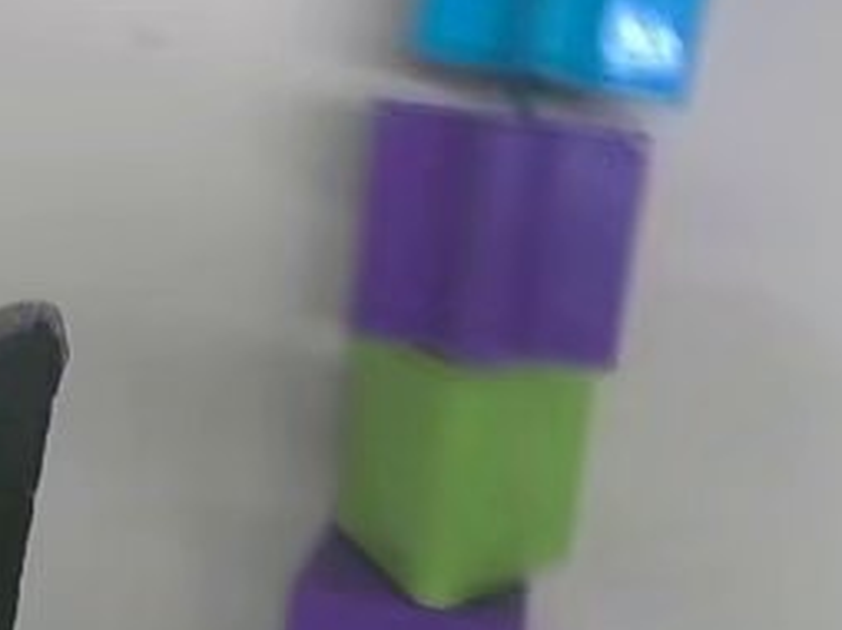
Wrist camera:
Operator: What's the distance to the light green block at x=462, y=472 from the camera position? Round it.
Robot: 16cm
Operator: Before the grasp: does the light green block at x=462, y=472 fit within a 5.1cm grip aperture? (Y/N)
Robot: Y
